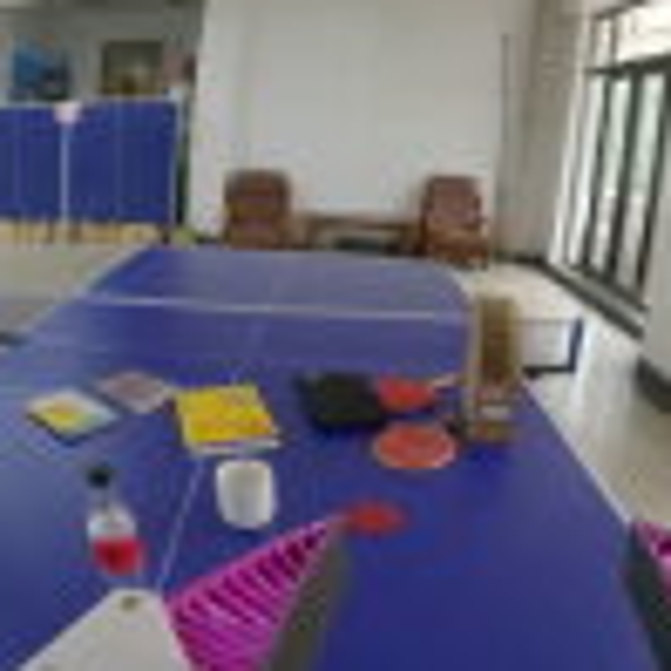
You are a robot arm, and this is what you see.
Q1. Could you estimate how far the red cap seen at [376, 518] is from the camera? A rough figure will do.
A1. 0.9 m

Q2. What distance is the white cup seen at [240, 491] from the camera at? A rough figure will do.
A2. 0.9 m

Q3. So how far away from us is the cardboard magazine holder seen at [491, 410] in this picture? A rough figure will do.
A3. 1.2 m

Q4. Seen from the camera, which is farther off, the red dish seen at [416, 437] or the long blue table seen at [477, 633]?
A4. The red dish

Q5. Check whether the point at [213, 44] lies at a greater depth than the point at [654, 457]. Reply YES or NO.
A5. YES

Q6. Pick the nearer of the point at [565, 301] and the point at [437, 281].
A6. The point at [437, 281]

